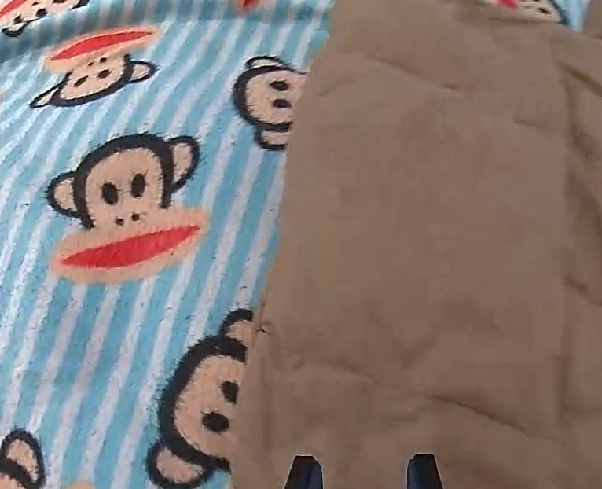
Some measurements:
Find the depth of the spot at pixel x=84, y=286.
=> 201 millimetres
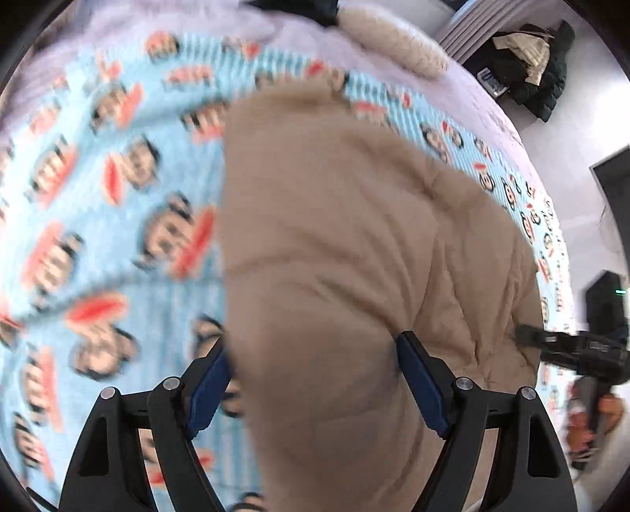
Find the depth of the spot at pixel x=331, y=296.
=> 105 millimetres
